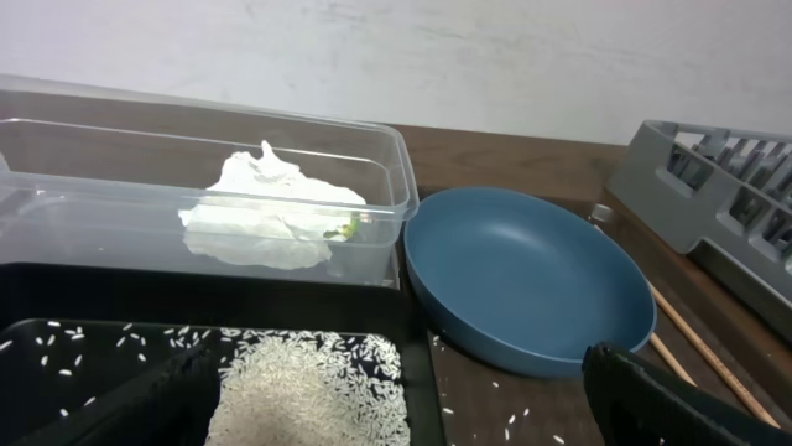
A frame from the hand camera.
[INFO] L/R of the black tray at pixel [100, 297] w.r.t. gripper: left
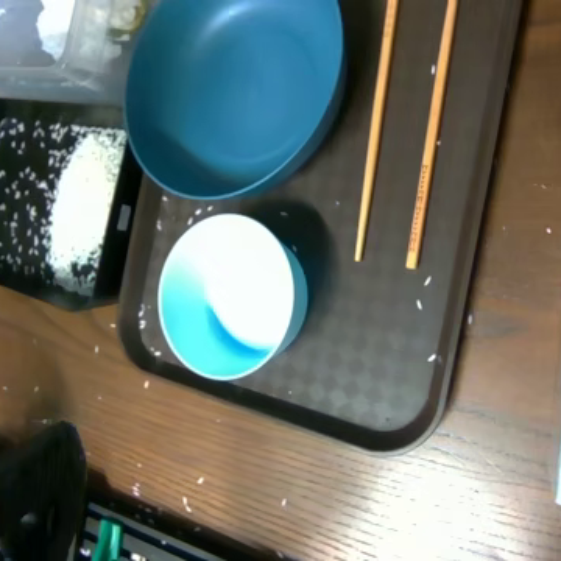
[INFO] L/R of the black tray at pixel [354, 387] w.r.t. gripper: right
